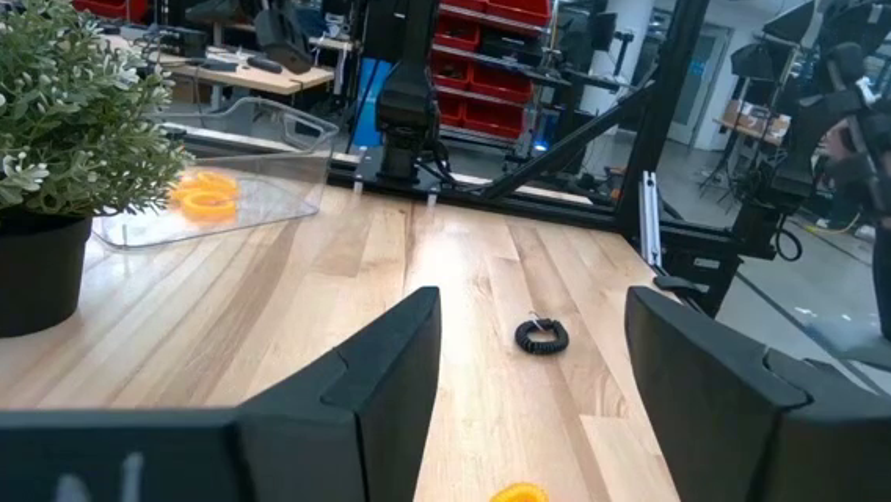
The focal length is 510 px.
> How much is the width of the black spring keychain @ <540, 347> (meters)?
About 0.045 meters.
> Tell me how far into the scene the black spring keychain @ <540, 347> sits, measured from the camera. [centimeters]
Roughly 44.7 centimeters from the viewpoint.
